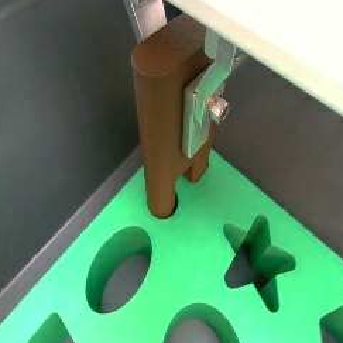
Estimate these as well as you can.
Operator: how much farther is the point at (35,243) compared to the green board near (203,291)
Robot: 2.1 in.
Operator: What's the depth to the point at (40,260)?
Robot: 8.3 in.
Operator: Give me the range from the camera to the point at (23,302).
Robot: 5.9 in.
